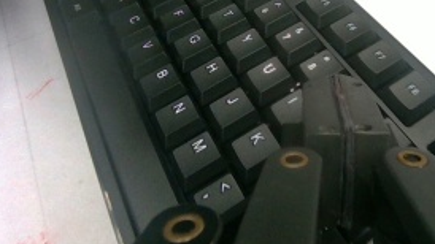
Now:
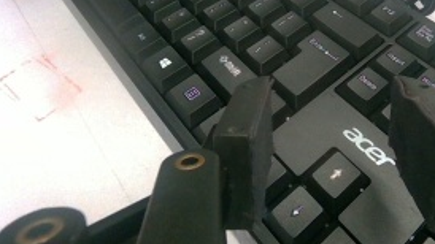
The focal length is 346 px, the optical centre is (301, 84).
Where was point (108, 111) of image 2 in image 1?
out of view
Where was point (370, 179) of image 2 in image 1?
out of view
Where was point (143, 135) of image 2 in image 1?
out of view
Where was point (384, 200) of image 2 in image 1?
out of view
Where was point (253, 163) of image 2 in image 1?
on the gripper
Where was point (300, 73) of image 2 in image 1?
out of view
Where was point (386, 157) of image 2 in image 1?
out of view
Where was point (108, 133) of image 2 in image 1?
out of view
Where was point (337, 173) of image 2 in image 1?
out of view
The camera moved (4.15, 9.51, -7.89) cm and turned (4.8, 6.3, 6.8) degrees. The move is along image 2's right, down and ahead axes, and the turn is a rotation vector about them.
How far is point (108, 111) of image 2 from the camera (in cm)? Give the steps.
Same point in image 1: out of view, so can't triangulate
Depth by eye: about 16.8 cm
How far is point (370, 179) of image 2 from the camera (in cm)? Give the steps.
Same point in image 1: out of view, so can't triangulate
Depth by eye: about 12.7 cm
